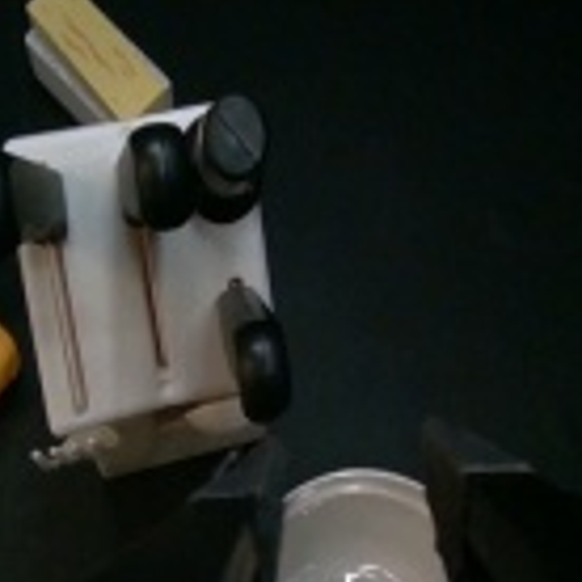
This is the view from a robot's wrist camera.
The distance between the lens and the spot at pixel (166,44) is 15.8 inches.
The spot at pixel (381,35) and the spot at pixel (166,44) sit about 5.1 inches from each other.
The spot at pixel (86,537) has a depth from the camera of 11.2 inches.
Out of the spot at pixel (31,444) and the spot at pixel (381,35), closest to the camera is the spot at pixel (31,444).
The distance of the spot at pixel (86,537) from the spot at pixel (297,153) is about 7.4 inches.
The distance from the camera to the spot at pixel (297,153) is 14.8 inches.
